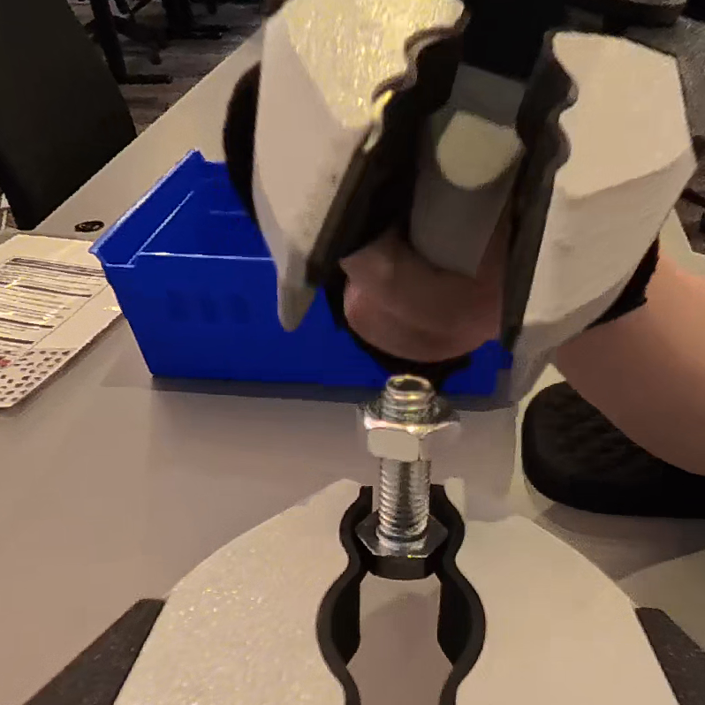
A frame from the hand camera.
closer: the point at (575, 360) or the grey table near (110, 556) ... point at (575, 360)
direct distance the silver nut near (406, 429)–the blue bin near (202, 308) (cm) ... 44.1
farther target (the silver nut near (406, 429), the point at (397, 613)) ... point at (397, 613)
